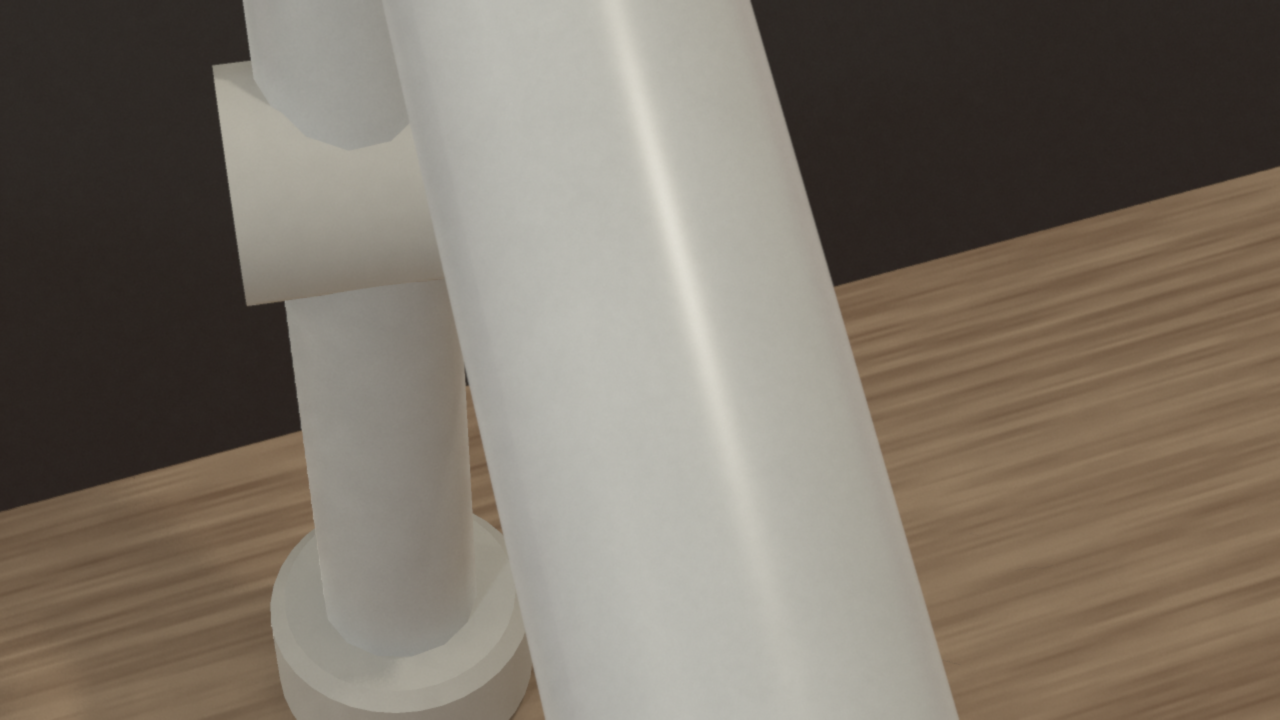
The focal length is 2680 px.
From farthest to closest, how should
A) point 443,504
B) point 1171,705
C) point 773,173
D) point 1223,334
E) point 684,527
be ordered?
point 1223,334, point 1171,705, point 443,504, point 773,173, point 684,527

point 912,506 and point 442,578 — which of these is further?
point 912,506

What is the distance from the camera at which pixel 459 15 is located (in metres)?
0.28

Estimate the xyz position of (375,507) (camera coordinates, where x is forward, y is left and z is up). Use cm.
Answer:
(63.9, 6.3, -3.5)

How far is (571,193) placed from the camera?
0.27 m

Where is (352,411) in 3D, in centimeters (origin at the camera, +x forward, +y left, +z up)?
(61.1, 6.5, -1.2)

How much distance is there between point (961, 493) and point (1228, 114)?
2.260ft

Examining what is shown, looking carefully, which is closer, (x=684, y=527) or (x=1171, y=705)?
(x=684, y=527)

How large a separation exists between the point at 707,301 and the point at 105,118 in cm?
89.9

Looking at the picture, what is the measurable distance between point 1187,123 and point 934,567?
2.290ft

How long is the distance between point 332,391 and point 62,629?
16.7cm

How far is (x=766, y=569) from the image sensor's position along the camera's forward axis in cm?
25.3

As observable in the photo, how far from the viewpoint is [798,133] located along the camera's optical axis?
129.2cm

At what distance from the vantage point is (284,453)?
77.4 cm

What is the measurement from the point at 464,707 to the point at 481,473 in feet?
0.32

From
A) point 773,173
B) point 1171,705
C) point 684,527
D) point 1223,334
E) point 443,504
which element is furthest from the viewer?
point 1223,334

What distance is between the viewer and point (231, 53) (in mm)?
1125

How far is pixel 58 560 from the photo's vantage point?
749 millimetres

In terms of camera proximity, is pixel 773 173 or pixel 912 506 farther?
pixel 912 506

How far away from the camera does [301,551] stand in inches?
27.91

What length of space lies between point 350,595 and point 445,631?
0.096ft

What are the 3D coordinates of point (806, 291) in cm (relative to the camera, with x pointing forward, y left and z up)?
(27.1, -1.7, 0.7)

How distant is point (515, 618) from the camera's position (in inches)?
27.47
